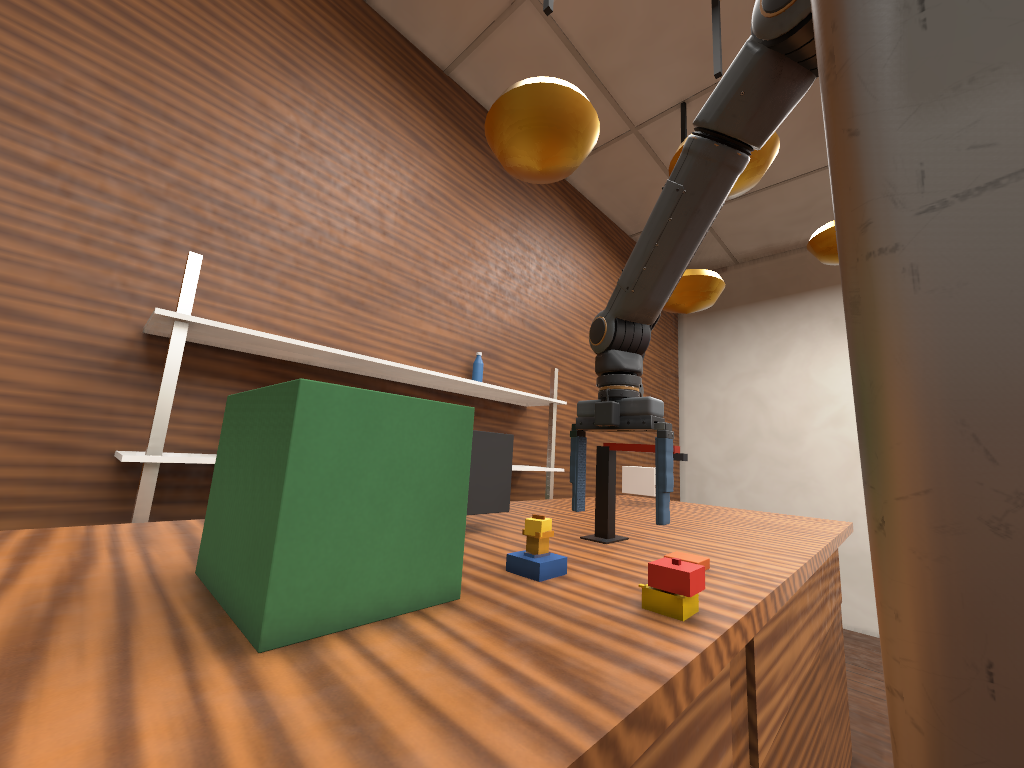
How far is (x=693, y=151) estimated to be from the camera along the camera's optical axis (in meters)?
0.50

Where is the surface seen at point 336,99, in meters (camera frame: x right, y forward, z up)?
(-0.755, 1.741, 1.223)

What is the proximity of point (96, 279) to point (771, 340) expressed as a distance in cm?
443.1

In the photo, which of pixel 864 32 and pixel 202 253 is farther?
pixel 202 253

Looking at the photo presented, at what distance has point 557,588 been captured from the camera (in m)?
0.66

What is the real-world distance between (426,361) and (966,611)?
76.74 inches

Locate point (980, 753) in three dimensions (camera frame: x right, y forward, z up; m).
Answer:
(0.128, 0.111, -0.101)

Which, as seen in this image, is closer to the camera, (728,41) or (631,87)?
(728,41)

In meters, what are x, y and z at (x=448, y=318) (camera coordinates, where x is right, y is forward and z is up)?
(-0.328, 2.094, 0.339)

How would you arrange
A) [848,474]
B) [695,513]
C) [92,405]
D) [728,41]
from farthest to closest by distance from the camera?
[848,474]
[728,41]
[695,513]
[92,405]

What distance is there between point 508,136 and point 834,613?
6.715 ft

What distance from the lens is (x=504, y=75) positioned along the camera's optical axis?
2204 mm

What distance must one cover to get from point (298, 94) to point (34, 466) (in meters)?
1.54

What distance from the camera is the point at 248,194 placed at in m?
1.47

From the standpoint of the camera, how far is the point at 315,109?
5.483ft

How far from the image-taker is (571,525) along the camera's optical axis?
129.8 centimetres

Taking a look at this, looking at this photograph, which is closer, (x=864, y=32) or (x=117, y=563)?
(x=864, y=32)

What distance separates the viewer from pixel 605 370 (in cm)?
62.4

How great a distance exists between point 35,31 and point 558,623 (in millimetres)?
1972

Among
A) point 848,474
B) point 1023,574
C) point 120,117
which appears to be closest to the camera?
point 1023,574

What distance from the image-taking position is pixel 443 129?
216.9 cm

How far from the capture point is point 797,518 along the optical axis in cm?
188.3

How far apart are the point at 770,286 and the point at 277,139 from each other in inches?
159.25
